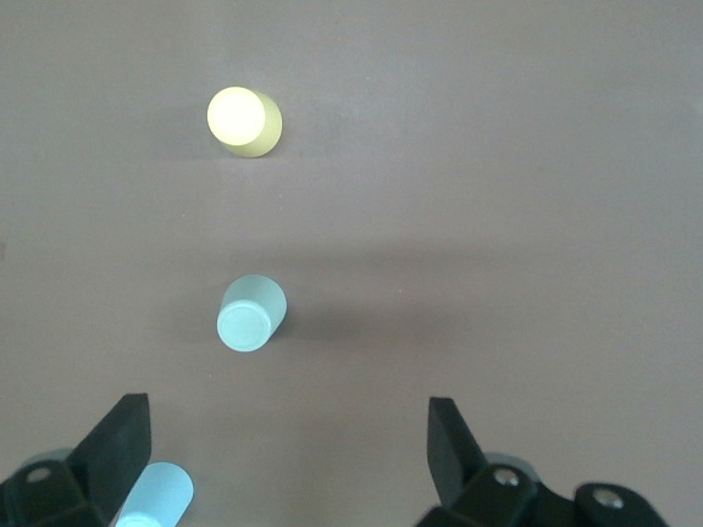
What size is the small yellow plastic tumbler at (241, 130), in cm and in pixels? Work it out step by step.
Physical span: about 6.5 cm
Endpoints: (234, 152), (254, 91)
Span in the image = sqrt((254 - 234)^2 + (152 - 91)^2) = 64 px
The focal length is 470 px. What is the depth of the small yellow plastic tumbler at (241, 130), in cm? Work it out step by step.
Distance from the camera = focal length * physical span / span in the image = 470 * 6.5 / 64 = 47.7 cm
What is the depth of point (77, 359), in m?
0.58
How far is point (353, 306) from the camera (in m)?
0.57
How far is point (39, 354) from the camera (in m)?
0.58
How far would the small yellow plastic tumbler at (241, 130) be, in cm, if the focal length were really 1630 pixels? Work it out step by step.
Distance from the camera = focal length * physical span / span in the image = 1630 * 6.5 / 64 = 165.5 cm
